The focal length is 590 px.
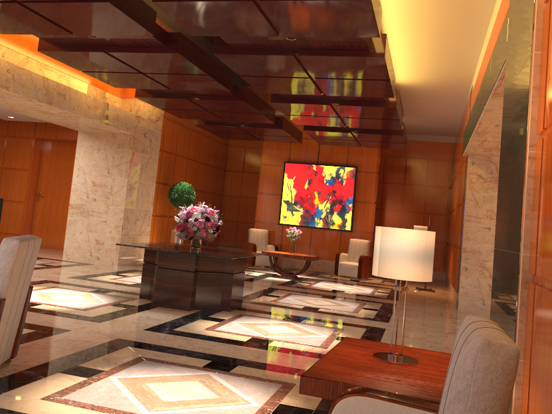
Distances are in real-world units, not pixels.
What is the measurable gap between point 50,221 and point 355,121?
802 cm

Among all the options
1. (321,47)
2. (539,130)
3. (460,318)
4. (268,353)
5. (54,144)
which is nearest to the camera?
(539,130)

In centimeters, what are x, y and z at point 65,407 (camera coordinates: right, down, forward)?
(-128, 121, 363)

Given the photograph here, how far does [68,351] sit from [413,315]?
577cm

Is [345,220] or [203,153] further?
[203,153]

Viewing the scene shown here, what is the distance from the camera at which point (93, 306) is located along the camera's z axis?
23.5ft

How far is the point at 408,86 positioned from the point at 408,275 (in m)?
9.20

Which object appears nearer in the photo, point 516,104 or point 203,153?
point 516,104

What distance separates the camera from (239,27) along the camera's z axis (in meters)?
6.25

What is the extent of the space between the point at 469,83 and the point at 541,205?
8.61 metres

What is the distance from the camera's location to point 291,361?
5389 mm

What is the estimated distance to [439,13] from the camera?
303 inches

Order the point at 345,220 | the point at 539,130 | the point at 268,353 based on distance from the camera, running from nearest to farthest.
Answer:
the point at 539,130, the point at 268,353, the point at 345,220

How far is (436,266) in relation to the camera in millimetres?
17207

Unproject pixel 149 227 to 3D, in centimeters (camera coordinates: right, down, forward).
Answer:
(-287, 45, 1330)

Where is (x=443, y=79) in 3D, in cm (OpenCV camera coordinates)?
(314, -240, 1100)

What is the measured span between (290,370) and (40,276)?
226 inches

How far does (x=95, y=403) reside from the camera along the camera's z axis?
12.3 ft

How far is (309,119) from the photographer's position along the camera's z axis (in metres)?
11.6

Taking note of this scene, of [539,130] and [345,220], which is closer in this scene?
[539,130]

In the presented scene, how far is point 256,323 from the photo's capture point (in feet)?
23.4

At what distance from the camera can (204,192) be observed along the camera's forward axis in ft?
57.0

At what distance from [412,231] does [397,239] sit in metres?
0.09
